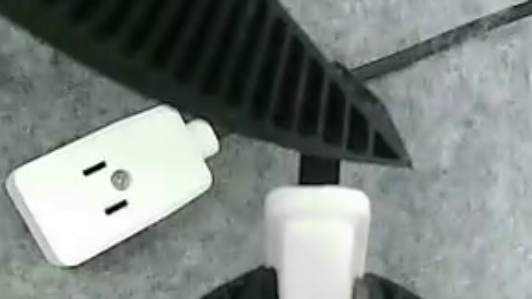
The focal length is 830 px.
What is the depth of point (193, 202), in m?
0.259
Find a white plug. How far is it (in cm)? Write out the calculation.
Pixel: (84, 198)
Edges: (95, 131), (143, 227)
Apparent size = sqrt((143 - 95)^2 + (227 - 131)^2) = 107 px
Actual size: about 2.9 cm
Distance from the camera = focal length * actual size / apparent size = 830 * 2.9 / 107 = 22.5 cm
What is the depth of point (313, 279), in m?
0.122
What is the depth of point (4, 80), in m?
0.237
